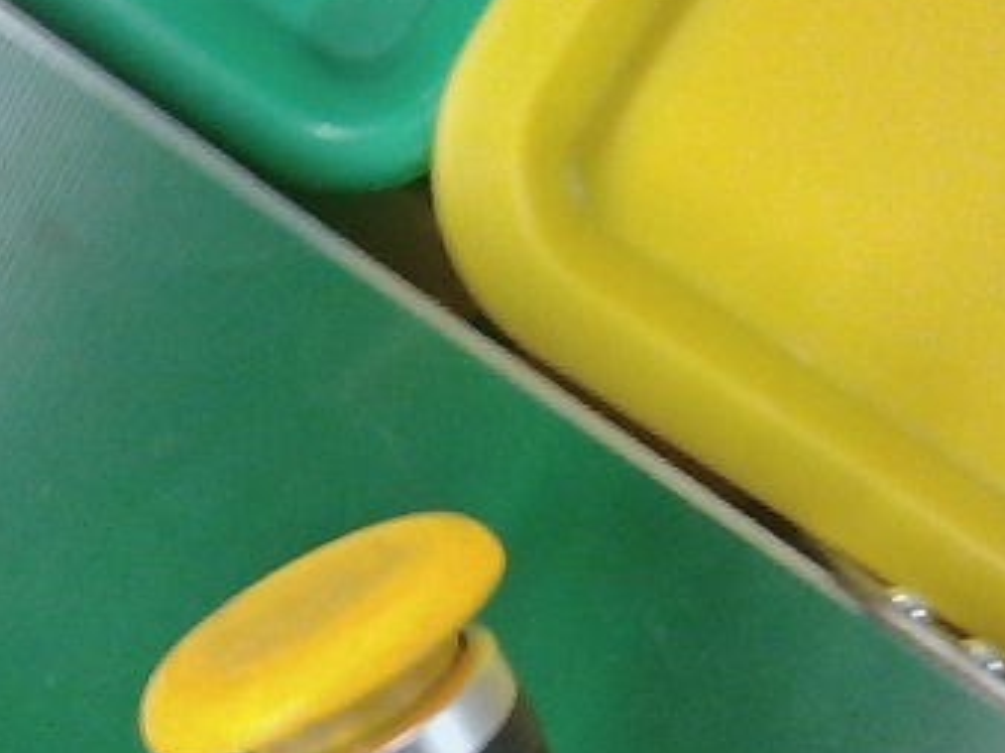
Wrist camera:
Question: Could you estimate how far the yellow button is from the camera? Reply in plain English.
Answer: 13.8cm from the camera.

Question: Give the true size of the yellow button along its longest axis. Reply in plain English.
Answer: It comes to about 4.2cm.

